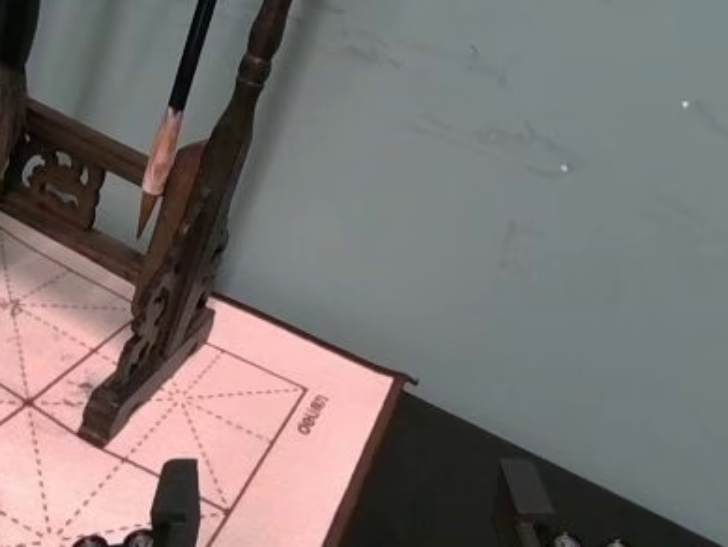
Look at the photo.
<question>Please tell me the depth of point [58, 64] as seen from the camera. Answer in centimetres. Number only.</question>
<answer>41.7</answer>
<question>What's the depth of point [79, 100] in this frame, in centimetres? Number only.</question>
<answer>42.3</answer>
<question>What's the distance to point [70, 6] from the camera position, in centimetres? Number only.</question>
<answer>40.3</answer>
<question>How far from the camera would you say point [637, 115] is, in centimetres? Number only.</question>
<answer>36.6</answer>
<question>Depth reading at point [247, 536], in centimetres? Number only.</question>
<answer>29.3</answer>
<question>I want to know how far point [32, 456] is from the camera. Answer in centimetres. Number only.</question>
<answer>28.6</answer>
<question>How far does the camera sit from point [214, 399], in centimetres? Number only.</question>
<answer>35.6</answer>
